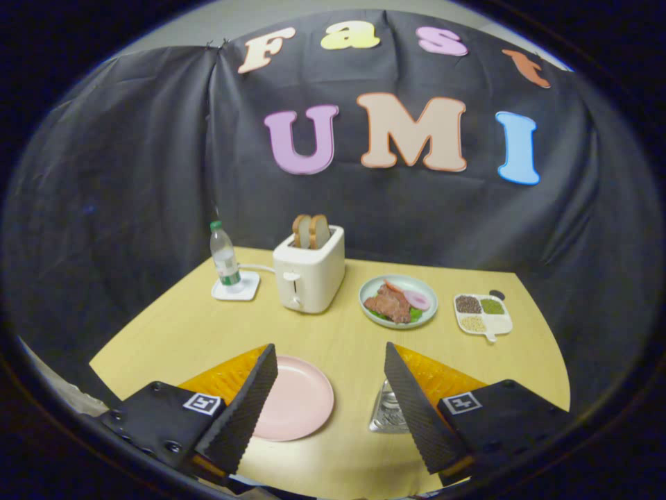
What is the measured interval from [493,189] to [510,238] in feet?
0.650

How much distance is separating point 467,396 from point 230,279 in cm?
60.7

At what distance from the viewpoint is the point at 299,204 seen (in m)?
0.810

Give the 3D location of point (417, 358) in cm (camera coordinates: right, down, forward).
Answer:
(4.8, 7.1, 11.0)

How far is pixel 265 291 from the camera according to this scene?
1.981ft

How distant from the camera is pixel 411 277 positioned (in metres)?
0.586

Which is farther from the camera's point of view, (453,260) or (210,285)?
(453,260)

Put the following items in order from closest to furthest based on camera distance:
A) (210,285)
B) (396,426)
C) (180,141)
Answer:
1. (396,426)
2. (210,285)
3. (180,141)

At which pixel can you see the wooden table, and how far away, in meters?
(340, 333), 0.454 meters

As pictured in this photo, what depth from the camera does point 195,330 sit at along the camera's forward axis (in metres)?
0.446

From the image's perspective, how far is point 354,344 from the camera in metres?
0.422

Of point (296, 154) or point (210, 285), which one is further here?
point (296, 154)

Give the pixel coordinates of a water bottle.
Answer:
(225, 258)

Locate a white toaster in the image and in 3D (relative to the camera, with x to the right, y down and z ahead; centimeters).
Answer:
(310, 276), at (-4.6, 6.2, 46.0)

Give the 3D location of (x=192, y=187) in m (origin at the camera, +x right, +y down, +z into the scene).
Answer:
(-0.615, -0.318, 0.825)

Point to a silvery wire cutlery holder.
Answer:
(390, 414)

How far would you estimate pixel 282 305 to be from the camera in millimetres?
536

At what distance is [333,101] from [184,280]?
0.855 m

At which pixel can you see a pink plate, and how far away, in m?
[297,403], 0.290 m

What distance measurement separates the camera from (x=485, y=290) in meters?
0.542

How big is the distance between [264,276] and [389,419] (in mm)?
564

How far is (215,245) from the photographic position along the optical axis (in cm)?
52.3
